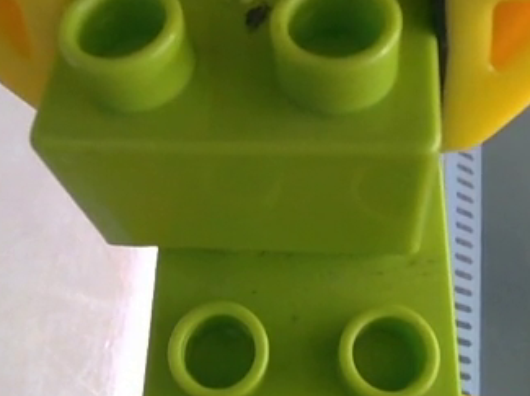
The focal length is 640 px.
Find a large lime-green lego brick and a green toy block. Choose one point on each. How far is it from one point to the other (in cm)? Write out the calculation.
Large lime-green lego brick: pixel (229, 167), depth ≈ 5.2 cm
Green toy block: pixel (243, 95), depth ≈ 5.1 cm
Difference in the image plane ≈ 0.6 cm
Depth difference = 5.2 - 5.1 = 0.1 cm
Total distance = √(difference in the image plane² + depth difference²) = √(0.6² + 0.1²) = 0.6 cm
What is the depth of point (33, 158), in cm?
27.4
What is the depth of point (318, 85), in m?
0.047
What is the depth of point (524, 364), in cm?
45.3
